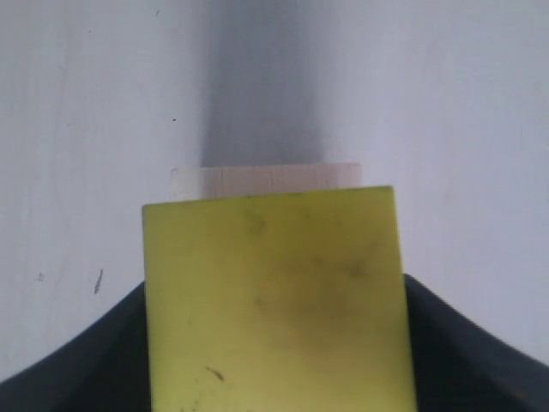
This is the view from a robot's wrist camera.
The distance from the camera to the yellow cube near (274, 300) is 3.8 inches.
Pixel (29, 360) is at a depth of 3.0 inches.
By my estimate, pixel (148, 183) is 9.9 inches from the camera.
Pixel (67, 44) has a depth from the camera of 10.1 inches.
From the lens, pixel (507, 309) is about 9.8 inches away.
The distance from the camera to pixel (546, 94) exceeds that to pixel (97, 388) by 6.9 inches.
The image puts pixel (302, 114) at a depth of 10.1 inches.
